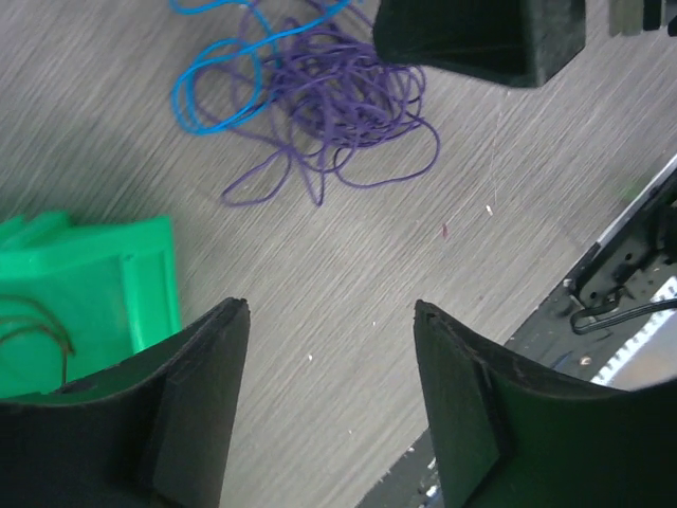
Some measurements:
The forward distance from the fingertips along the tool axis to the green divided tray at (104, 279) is 0.05 m.
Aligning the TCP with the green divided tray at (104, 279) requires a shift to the left.
